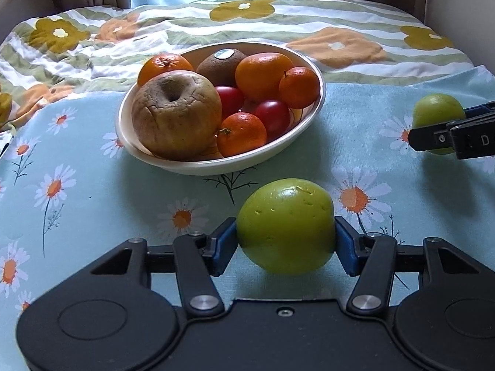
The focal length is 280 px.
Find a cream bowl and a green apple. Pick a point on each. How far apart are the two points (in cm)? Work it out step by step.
Cream bowl: at (308, 122), depth ≈ 20.4 cm
Green apple: at (286, 229), depth ≈ 12.1 cm
Difference across the image ≈ 6.2 cm
Depth difference = 20.4 − 12.1 = 8.3 cm
Straight-line distance = √(difference across the image² + depth difference²) = √(6.2² + 8.3²) = 10.4 cm
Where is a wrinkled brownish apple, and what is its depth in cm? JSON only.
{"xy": [174, 112], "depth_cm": 17.8}
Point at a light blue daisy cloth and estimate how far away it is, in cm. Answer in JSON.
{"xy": [87, 200], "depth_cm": 19.9}
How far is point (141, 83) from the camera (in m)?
0.239
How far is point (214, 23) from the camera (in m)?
0.894
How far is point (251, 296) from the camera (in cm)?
15.5
